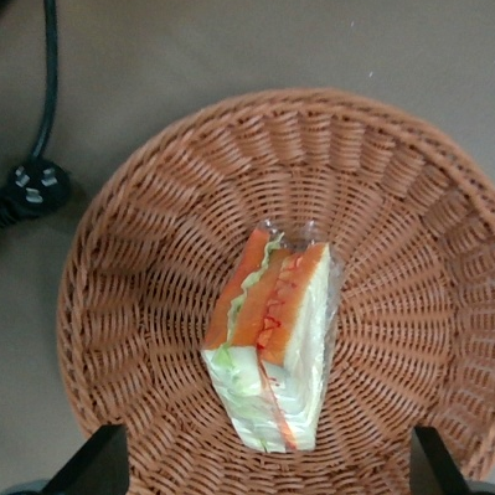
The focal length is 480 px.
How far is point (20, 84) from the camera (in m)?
0.324
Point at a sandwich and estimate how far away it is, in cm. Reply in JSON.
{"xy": [262, 349], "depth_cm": 21.3}
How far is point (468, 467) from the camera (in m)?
0.297
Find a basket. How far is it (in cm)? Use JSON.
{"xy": [436, 347], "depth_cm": 33.3}
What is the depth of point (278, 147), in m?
0.307
